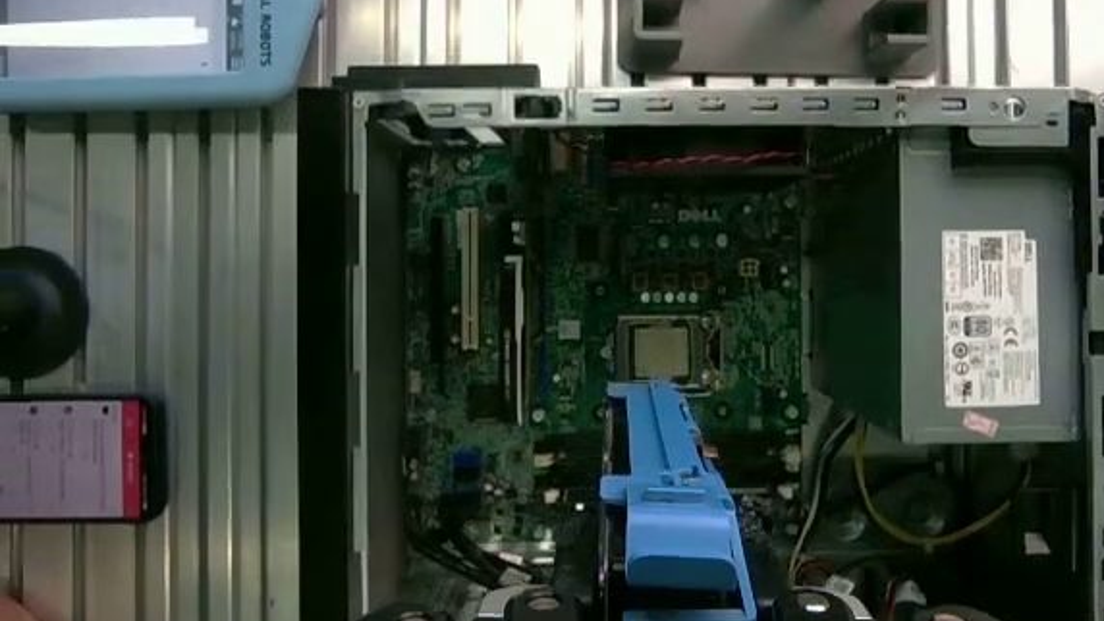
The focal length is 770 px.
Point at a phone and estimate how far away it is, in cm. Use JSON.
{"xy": [80, 458], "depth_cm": 46.9}
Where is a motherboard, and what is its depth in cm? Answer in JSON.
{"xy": [576, 265], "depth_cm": 47.3}
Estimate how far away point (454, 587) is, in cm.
47.1
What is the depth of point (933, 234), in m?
0.336
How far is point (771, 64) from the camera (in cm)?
48.8
